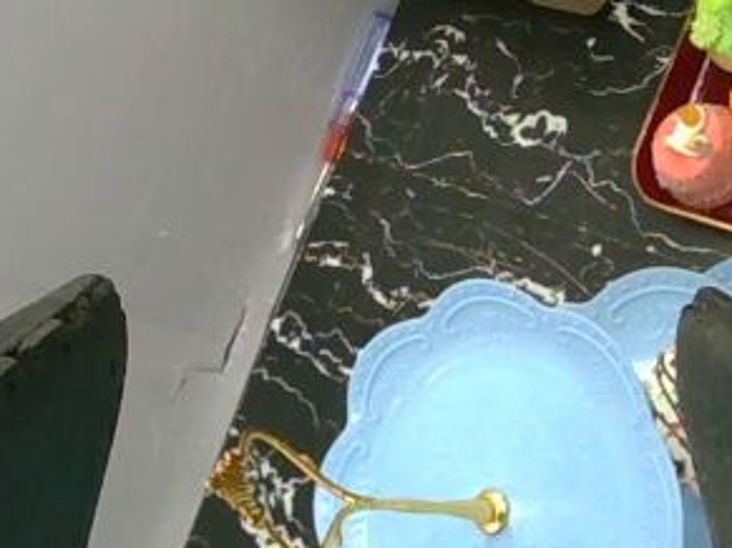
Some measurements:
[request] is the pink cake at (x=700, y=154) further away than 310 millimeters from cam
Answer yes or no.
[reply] Yes
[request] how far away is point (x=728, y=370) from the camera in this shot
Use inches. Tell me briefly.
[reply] From where the picture was taken, point (x=728, y=370) is about 4.9 inches away.
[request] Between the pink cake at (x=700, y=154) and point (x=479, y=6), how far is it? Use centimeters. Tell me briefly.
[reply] A string stretched from point (x=479, y=6) to the pink cake at (x=700, y=154) would measure 25.1 centimeters.
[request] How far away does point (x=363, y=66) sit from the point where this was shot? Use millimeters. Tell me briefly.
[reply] The depth of point (x=363, y=66) is 820 millimeters.
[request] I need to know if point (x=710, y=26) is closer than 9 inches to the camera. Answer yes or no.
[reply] No
